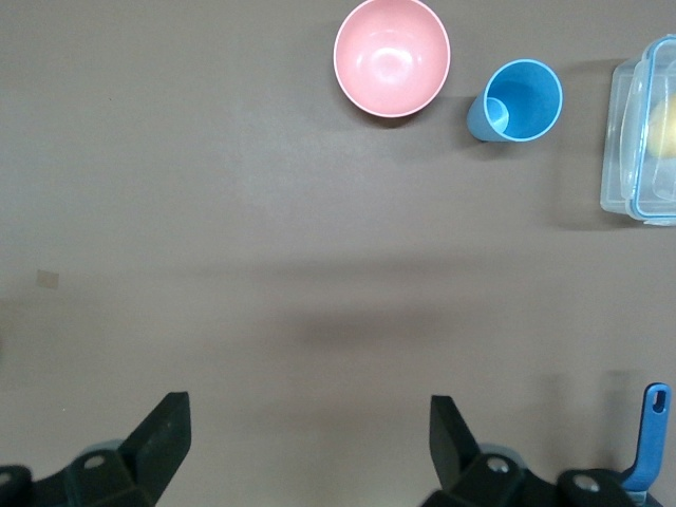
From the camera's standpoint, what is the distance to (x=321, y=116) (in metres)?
0.531

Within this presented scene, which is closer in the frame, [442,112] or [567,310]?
[442,112]

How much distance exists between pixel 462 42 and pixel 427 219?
22.9 cm

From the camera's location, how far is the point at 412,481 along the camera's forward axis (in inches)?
23.81

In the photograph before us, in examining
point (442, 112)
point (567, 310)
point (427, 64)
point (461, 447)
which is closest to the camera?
point (461, 447)

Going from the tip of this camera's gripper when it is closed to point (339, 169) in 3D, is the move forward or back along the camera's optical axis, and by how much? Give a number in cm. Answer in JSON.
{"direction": "forward", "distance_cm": 37.7}

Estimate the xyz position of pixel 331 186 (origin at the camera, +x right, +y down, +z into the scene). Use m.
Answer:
(-0.013, -0.091, 0.544)

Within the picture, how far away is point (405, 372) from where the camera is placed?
580 millimetres

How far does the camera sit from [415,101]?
1.631 ft

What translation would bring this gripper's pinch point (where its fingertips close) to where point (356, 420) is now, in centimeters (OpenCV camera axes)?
(3.4, 18.1, 42.7)

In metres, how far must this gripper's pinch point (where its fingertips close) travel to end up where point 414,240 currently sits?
0.413

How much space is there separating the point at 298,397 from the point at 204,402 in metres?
0.136

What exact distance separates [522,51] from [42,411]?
830 mm

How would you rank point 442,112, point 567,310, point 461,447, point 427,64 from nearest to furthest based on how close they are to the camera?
point 461,447 → point 427,64 → point 442,112 → point 567,310

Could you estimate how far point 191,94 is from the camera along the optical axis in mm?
527

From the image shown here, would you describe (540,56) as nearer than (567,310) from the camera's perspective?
Yes

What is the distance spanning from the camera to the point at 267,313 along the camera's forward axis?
0.568 m

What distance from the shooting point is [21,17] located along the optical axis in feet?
1.686

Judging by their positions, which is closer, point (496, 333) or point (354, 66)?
point (354, 66)

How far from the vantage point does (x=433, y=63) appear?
491 millimetres

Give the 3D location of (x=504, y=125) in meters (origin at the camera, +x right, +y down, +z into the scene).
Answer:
(0.211, -0.168, 0.525)

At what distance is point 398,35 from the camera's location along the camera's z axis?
497 millimetres

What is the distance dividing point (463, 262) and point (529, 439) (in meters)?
0.286

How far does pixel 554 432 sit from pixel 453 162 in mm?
420

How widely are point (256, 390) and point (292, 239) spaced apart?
22.4cm

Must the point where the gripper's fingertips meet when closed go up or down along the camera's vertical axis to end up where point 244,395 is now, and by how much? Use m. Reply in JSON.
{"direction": "down", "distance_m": 0.142}

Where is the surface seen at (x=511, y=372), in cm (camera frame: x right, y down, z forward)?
(24.4, 16.7, 58.1)
